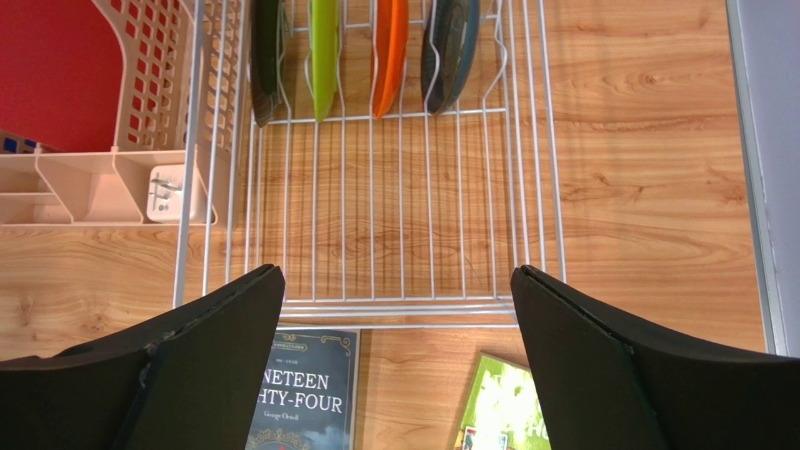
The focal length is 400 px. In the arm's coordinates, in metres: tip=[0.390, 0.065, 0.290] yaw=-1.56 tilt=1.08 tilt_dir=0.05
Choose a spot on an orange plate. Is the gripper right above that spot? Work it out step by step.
Orange plate: pixel (384, 29)
Where the gripper would land: (417, 290)
Offset right in the image ≈ -0.017 m
Offset up in the image ≈ 0.201 m
Image right, in the arm's axes = (cos(yaw), sin(yaw)) = (cos(-1.56), sin(-1.56)) = (0.011, -1.000)
Image up, in the arm's axes = (-sin(yaw), cos(yaw)) = (1.000, 0.011)
Move = offset right · image right + offset up · image up = -0.017 · (0.011, -1.000) + 0.201 · (1.000, 0.011) = (0.201, 0.019) m
Goal = tip + move = (0.390, 0.065) + (0.201, 0.019) = (0.591, 0.084) m
Length of the move = √(0.201² + 0.019²) = 0.202 m
Lined up (within 0.02 m)? 0.202 ≥ 0.02, so no
